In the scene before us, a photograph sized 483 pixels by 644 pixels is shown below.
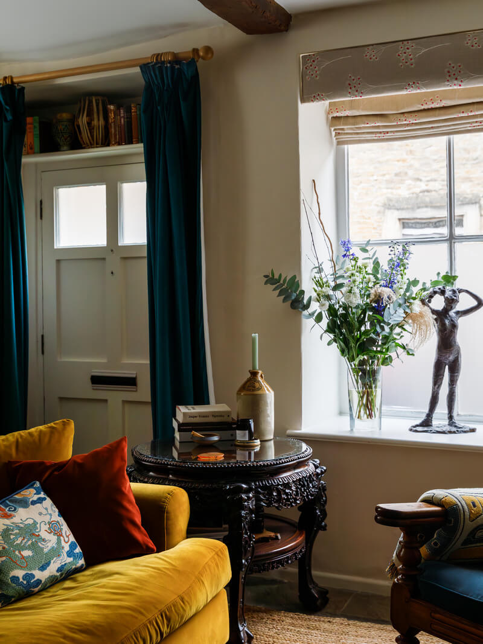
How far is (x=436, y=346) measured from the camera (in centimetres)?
289

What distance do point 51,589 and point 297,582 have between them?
1.32 metres

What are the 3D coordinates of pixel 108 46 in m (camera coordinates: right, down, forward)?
(-0.63, -1.30, 3.06)

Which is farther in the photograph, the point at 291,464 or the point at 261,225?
the point at 261,225

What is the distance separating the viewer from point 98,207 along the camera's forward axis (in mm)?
3275

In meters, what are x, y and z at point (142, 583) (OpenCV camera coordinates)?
(-0.26, 0.68, 1.68)

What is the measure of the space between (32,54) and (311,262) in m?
1.72

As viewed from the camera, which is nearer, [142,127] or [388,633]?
[388,633]

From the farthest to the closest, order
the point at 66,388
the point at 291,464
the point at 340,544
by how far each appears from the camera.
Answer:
the point at 66,388 → the point at 340,544 → the point at 291,464

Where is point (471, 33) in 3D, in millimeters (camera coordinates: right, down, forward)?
(884, -1110, 2494)

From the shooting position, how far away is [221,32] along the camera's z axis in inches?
113

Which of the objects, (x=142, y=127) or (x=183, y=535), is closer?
(x=183, y=535)

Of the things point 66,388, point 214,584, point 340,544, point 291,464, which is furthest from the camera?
point 66,388

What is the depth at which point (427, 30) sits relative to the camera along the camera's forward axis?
2.56 metres

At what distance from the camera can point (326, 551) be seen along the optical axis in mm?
2750

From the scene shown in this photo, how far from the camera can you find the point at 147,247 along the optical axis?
2.95 metres

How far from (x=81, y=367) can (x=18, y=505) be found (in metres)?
1.53

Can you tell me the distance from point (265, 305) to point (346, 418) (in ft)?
2.22

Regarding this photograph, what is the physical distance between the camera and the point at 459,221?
2.89 meters

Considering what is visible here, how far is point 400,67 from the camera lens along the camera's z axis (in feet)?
8.51

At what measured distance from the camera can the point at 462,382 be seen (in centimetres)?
288

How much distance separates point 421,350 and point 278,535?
1.08 metres

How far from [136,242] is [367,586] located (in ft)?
6.19
